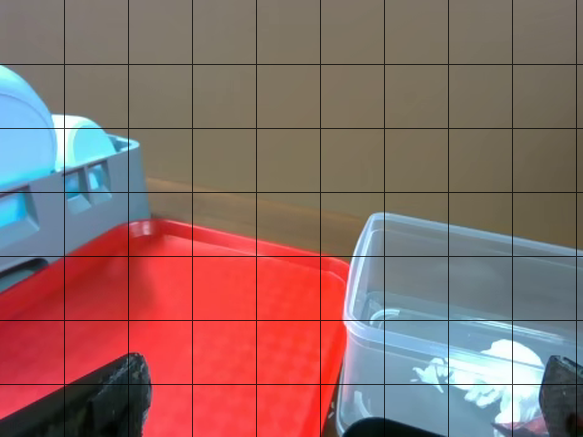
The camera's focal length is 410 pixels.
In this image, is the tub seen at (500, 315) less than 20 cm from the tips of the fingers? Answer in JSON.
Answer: {"result": false}
